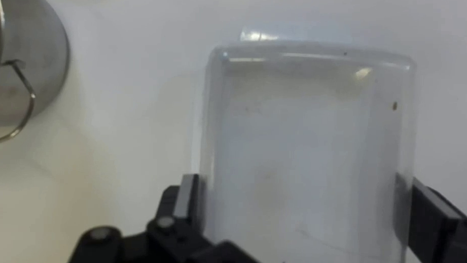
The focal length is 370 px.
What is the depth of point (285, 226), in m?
0.208
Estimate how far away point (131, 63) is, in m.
0.220
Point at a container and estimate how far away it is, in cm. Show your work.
Pixel: (306, 148)
Endpoints: (199, 151), (412, 167)
Size in the image = sqrt((412 - 199)^2 + (167 - 151)^2) = 214 px
Physical size ≈ 11.8 cm
Depth = focal length * physical size / size in the image = 370 * 11.8 / 214 = 20.4 cm
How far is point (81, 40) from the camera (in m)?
0.223
